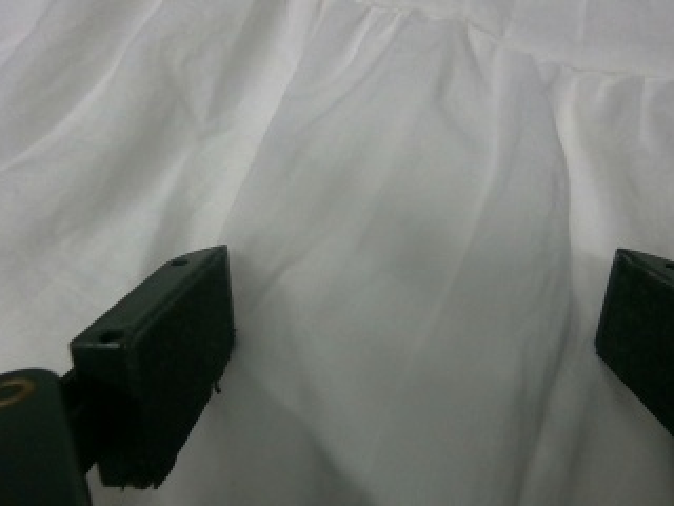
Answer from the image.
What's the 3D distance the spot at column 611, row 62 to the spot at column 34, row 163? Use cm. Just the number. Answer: 15.9
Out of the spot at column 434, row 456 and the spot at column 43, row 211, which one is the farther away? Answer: spot at column 43, row 211
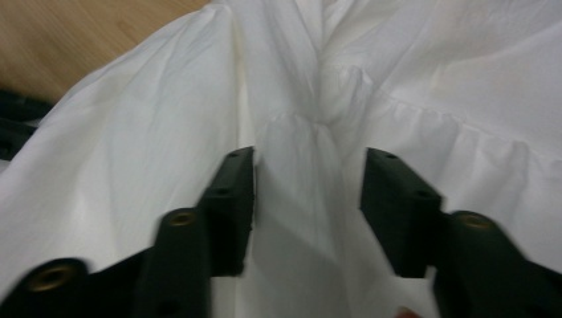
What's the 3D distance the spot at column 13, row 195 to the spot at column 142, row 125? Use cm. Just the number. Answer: 7.6
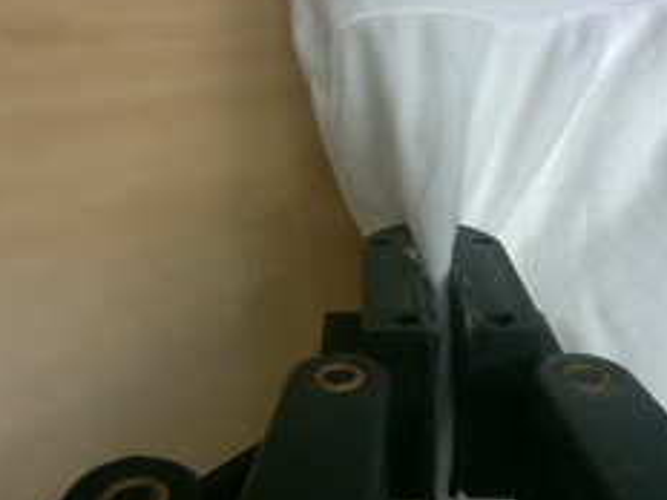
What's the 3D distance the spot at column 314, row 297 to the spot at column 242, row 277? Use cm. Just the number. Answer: 1.8
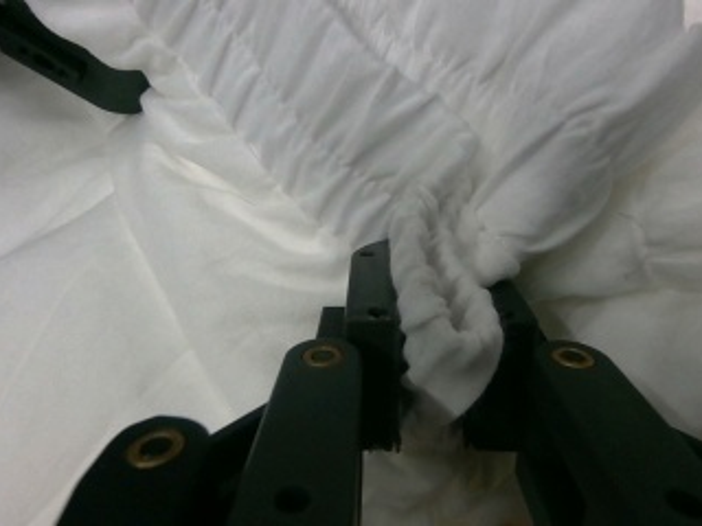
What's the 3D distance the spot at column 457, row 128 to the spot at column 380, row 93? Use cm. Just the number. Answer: 2.3
